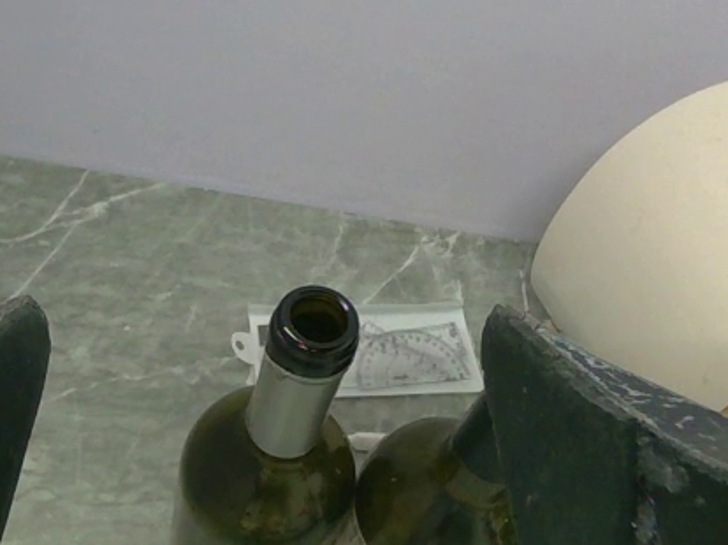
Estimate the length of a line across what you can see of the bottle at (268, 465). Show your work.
Real size ≈ 7.0 cm
Endpoints: (183, 455), (354, 476)
Size in the image = √((354 - 183)² + (476 - 455)²) = 172 px
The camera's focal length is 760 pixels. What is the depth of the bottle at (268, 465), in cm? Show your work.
Depth = focal length × real size / size in the image = 760 × 7.0 / 172 = 30.9 cm
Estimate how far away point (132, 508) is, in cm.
47.6
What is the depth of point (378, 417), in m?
0.548
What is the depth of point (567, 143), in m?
0.618
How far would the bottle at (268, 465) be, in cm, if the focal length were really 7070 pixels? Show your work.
Depth = focal length × real size / size in the image = 7070 × 7.0 / 172 = 287.7 cm
